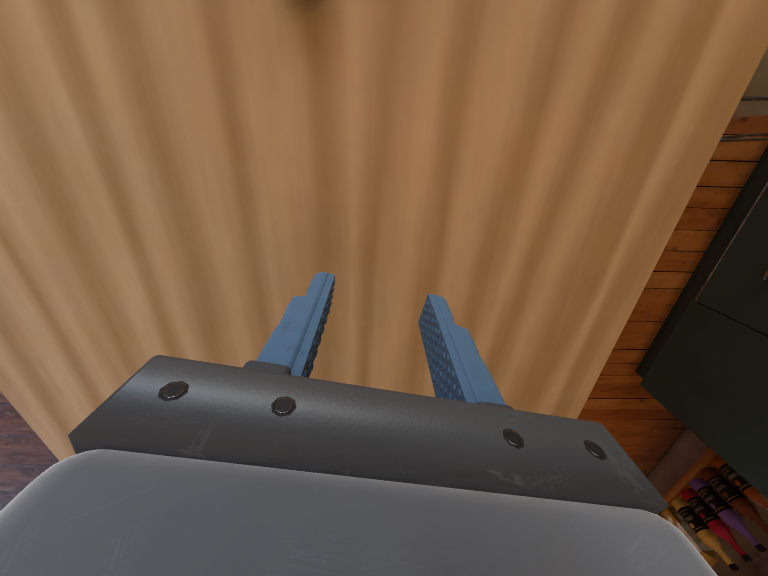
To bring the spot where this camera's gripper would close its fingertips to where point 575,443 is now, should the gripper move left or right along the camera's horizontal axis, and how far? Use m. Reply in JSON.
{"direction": "right", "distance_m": 0.048}

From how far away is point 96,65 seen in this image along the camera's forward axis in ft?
0.59

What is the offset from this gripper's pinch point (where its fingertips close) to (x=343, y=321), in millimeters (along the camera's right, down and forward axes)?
(-38, 27, 122)

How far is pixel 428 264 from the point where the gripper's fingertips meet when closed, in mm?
109

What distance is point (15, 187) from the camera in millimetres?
211

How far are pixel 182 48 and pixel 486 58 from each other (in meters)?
0.20

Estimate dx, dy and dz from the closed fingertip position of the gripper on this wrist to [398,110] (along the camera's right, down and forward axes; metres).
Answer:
(0.013, -0.132, 0.042)

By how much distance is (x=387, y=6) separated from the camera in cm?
17.0

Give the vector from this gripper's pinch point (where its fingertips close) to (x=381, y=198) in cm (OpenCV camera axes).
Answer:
(0.1, -7.9, 6.9)

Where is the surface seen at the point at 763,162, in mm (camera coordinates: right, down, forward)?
(1383, -457, 998)

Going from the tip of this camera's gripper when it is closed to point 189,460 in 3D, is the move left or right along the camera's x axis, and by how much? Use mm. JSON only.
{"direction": "left", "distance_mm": 28}

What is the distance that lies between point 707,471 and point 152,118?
2.37 meters

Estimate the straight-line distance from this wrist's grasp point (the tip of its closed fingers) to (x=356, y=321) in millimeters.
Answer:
127

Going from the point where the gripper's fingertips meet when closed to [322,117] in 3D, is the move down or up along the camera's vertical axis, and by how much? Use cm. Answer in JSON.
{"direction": "up", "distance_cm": 12.8}

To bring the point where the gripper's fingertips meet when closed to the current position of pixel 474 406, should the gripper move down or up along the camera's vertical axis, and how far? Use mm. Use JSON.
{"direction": "down", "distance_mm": 23}

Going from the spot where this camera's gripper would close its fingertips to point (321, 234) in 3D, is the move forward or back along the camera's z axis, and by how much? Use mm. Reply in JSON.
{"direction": "forward", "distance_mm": 81}

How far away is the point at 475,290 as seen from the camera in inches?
10.31

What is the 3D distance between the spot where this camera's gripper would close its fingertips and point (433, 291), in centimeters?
12.0

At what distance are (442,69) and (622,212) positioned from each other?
188 mm

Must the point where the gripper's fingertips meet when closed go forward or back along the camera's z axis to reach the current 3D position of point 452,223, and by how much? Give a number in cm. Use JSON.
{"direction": "forward", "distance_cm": 8.0}
